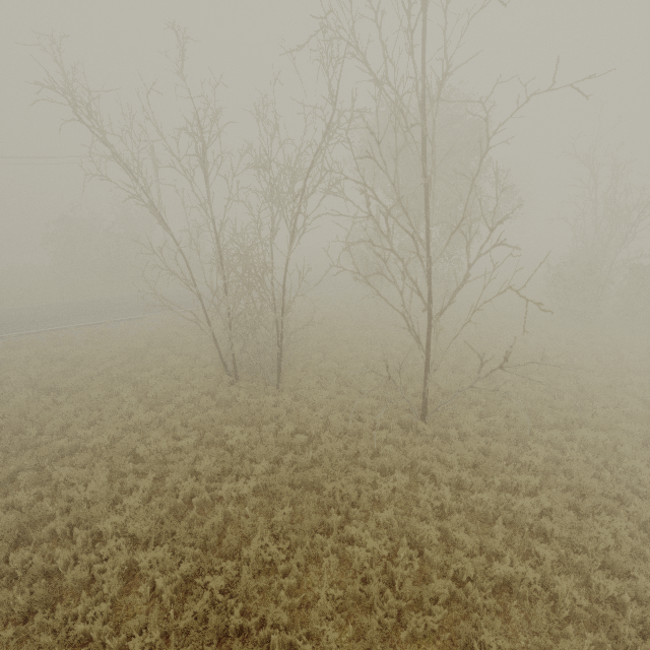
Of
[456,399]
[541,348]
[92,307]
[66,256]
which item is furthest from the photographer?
[66,256]

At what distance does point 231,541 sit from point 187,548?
899 millimetres

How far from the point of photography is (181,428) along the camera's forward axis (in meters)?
10.7

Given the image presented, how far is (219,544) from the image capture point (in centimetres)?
733

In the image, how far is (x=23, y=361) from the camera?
1573 cm

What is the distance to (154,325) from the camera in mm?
20672

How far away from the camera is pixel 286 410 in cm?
1205

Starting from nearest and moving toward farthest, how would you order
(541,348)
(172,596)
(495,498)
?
(172,596), (495,498), (541,348)

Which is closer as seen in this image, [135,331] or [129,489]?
[129,489]

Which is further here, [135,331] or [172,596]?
[135,331]

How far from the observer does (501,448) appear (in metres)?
9.57

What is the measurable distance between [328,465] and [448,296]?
1569cm

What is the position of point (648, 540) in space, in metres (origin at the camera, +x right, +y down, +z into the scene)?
(7.25, 4.84, 7.28)

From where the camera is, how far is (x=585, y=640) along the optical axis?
18.1 feet

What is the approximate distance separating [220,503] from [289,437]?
246cm

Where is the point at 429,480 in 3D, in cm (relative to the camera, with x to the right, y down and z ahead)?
(282, 423, 881)

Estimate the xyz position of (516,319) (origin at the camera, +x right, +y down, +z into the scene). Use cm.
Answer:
(1211, -35, 2056)

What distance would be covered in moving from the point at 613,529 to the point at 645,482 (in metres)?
2.27

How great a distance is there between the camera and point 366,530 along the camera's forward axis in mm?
7207

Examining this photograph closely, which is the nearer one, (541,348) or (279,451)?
(279,451)

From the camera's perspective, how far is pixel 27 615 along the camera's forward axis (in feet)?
19.8

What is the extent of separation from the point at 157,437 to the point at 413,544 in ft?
25.6
